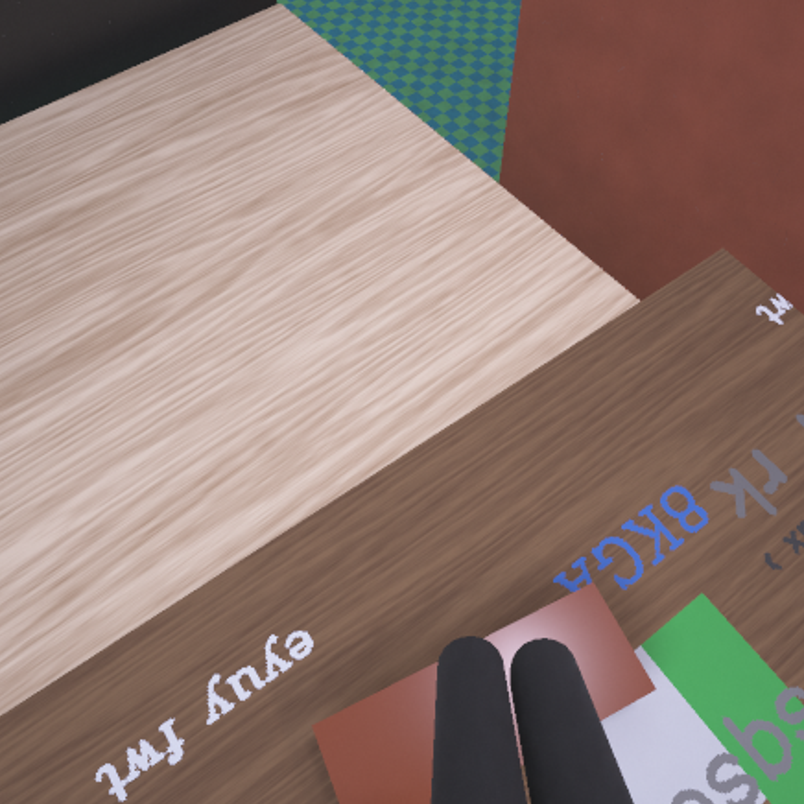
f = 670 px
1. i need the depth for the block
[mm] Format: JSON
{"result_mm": 259}
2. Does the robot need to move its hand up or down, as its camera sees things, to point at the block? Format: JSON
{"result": "down"}
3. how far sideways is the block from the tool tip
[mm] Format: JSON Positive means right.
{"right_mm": -28}
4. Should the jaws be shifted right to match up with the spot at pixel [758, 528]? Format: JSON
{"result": true}
